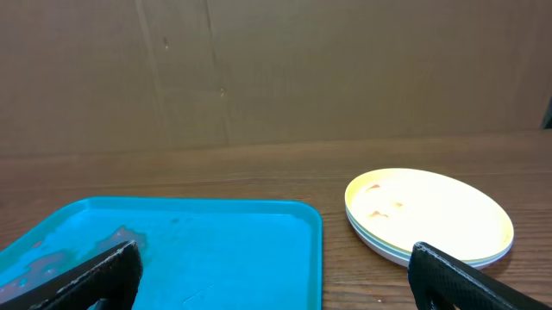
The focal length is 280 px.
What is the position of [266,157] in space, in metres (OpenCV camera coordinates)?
(-0.013, 0.007, 0.576)

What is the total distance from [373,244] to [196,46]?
49.9 cm

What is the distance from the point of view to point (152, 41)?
581 millimetres

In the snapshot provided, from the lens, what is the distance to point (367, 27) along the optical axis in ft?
1.737

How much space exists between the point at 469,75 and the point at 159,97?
2.128ft

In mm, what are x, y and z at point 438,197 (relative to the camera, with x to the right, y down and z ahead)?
(227, 60, 382)

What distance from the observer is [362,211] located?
369mm

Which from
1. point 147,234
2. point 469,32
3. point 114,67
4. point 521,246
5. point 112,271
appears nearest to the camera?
point 112,271

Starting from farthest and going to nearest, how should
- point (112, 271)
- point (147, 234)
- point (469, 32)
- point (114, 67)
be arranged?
point (114, 67)
point (469, 32)
point (147, 234)
point (112, 271)

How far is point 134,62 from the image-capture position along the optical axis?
0.601 m

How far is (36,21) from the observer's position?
0.585 m

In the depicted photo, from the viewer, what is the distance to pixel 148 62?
600 millimetres

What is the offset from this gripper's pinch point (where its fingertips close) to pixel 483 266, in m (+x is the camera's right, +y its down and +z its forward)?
(0.208, 0.077, 0.179)

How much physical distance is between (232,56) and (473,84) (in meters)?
0.486

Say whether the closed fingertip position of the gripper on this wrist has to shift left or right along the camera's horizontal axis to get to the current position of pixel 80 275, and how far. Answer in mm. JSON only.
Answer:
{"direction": "left", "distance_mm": 47}

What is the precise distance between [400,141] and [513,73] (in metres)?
0.241

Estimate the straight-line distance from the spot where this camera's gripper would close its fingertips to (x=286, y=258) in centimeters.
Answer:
24.6

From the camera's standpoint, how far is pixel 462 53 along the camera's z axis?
529mm

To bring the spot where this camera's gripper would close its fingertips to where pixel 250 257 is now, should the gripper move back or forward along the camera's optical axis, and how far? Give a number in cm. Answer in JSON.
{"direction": "forward", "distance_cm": 23.6}

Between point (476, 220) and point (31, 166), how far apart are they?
0.885 metres

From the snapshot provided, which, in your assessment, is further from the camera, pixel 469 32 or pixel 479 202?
pixel 469 32

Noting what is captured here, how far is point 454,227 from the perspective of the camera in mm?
335

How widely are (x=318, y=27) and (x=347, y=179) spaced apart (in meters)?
0.298

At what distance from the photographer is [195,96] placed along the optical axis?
620mm

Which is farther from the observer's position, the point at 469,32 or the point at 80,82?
the point at 80,82

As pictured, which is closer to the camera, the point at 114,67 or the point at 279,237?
the point at 279,237

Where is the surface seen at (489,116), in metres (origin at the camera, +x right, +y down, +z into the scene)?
(0.446, -0.077, 0.572)
